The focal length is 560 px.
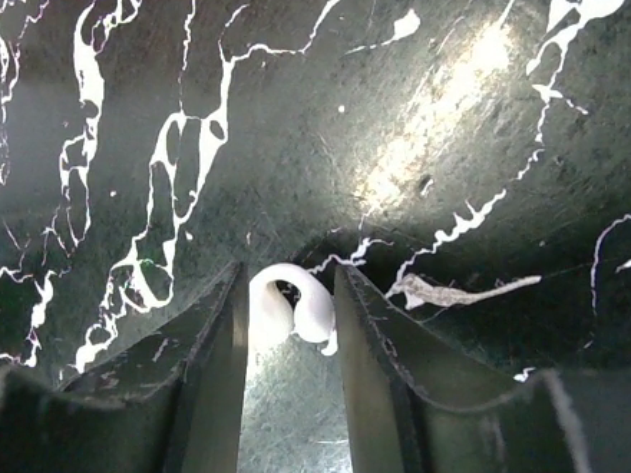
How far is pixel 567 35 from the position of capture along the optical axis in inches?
4.43

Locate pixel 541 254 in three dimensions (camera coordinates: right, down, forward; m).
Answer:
(0.049, 0.004, 0.125)

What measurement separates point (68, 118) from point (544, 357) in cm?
17.9

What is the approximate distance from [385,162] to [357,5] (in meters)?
0.04

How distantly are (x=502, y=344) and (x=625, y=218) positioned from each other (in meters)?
0.04

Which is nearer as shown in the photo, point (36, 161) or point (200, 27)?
point (200, 27)

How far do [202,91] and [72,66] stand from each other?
66mm

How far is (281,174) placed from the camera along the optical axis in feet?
0.52

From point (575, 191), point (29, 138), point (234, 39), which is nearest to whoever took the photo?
point (575, 191)

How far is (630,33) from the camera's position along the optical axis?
0.350 ft

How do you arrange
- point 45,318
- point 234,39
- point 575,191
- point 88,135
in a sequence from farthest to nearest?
point 45,318 → point 88,135 → point 234,39 → point 575,191

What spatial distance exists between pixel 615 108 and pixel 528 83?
0.69 inches

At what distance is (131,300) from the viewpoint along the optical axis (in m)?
0.21

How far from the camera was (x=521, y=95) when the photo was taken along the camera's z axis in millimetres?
120

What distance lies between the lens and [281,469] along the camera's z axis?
18.3 centimetres

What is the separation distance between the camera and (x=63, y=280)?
0.23m

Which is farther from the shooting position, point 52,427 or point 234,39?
point 234,39

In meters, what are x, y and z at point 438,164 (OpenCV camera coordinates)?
(0.029, -0.017, 0.133)

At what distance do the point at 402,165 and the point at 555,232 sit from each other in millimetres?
38

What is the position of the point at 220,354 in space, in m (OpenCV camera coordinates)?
(-0.017, 0.021, 0.099)

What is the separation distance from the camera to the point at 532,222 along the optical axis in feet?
0.41

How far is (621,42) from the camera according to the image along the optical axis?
4.25 inches
